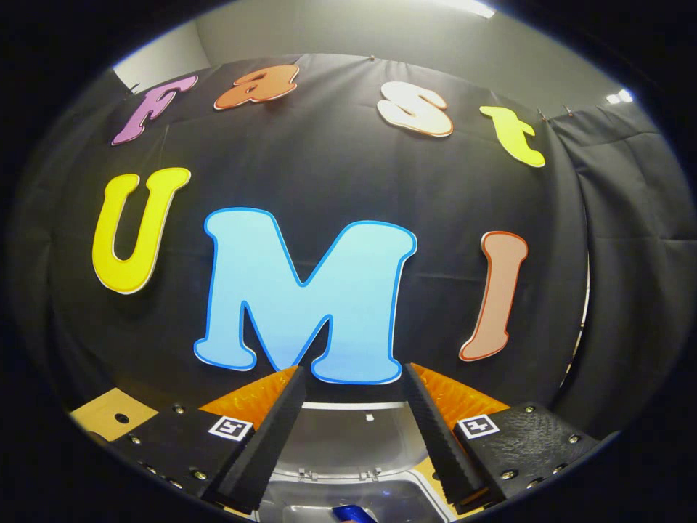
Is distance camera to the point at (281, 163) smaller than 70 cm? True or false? true
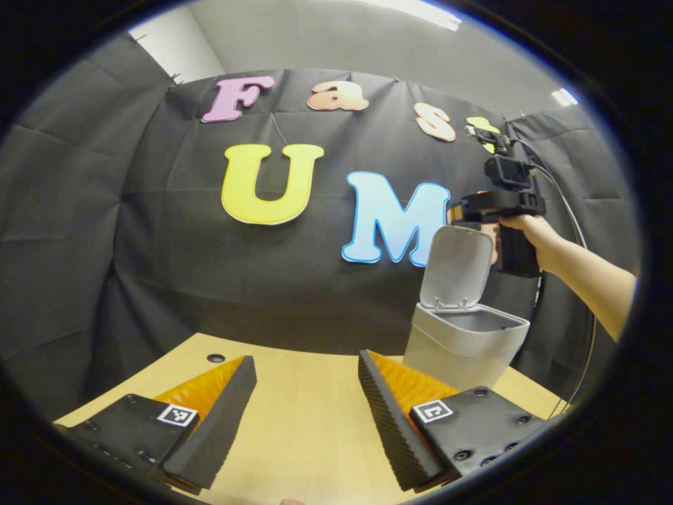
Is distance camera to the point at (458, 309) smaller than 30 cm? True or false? false
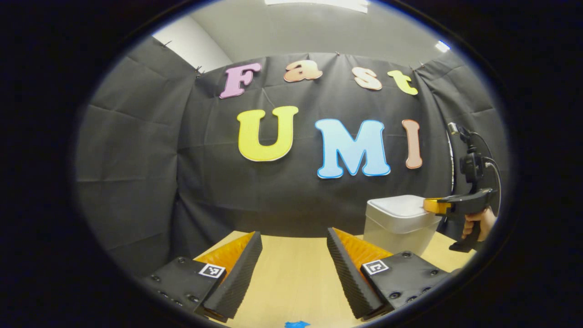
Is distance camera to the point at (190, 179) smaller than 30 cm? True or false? false
